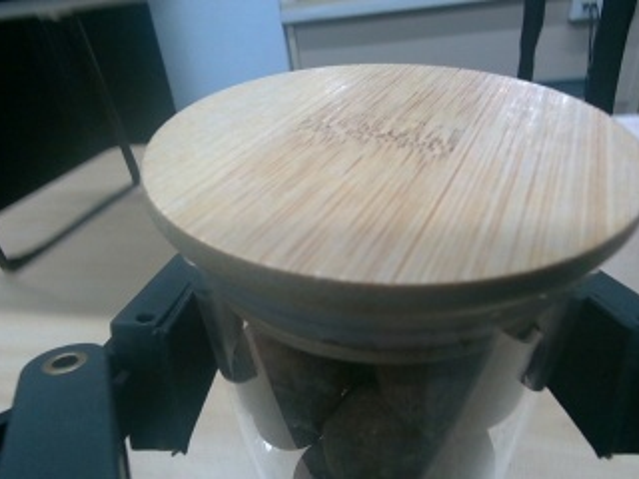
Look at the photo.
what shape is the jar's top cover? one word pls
Round
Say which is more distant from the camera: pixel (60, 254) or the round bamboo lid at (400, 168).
pixel (60, 254)
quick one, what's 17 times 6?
17 times 6 is 102.
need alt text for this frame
A robot gripper around a clear jar topped with a light wooden lid.
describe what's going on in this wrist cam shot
A dark two-jaw gripper is positioned around a clear jar with a wooden lid, with a jaw on each side. The jar has dark brownish contents inside. Behind it are a light tabletop, some dark objects and a pale wall area.
